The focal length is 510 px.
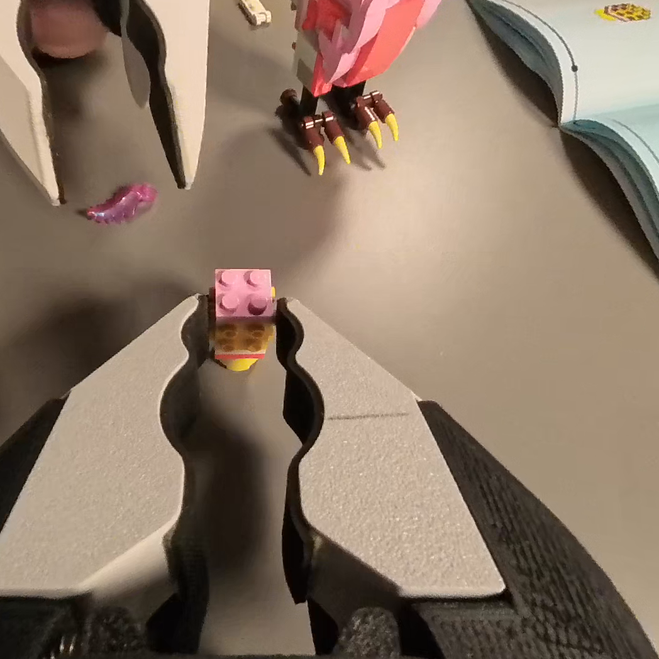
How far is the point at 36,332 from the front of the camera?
0.16 m

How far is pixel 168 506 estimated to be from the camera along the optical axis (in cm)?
7.1

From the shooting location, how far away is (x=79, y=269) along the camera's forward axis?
174 mm

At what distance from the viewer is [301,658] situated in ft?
0.17

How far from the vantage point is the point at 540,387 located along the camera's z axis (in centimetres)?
18.8

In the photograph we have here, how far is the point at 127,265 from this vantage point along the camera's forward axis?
0.585ft

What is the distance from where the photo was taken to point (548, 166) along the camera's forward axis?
0.24 m

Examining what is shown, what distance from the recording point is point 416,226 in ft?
0.70

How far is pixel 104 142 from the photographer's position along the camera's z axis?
204 mm
